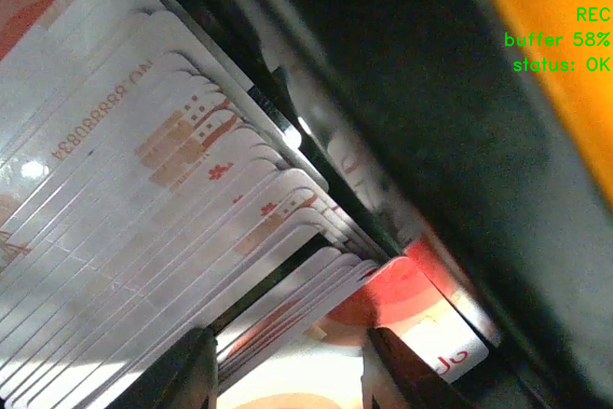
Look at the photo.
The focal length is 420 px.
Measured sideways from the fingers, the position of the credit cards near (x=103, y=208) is 3.8 centimeters to the left.
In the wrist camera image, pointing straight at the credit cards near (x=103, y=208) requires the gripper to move up.
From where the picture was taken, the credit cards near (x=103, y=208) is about 8.5 centimeters away.
